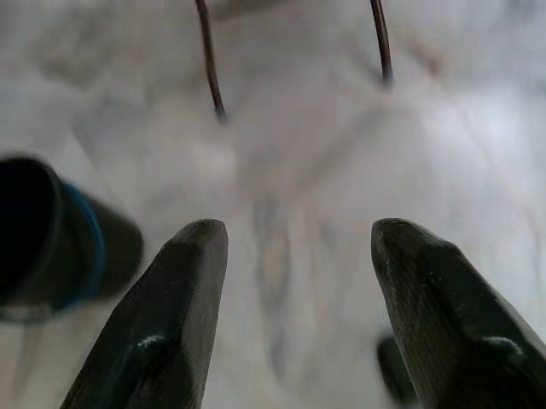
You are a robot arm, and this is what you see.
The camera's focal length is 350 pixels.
I want to know how far the surface at (x=408, y=359) is from the camera.
Options: 8.1 cm | 5.3 cm | 3.4 cm
8.1 cm
How far off is the surface at (x=309, y=350) from whoever took this picture?
Options: 43.5 cm | 19.3 cm | 65.4 cm | 29.0 cm
65.4 cm
From the camera, how far is the surface at (x=454, y=201)?
Options: 68.5 cm | 36.0 cm | 18.9 cm | 9.9 cm
68.5 cm
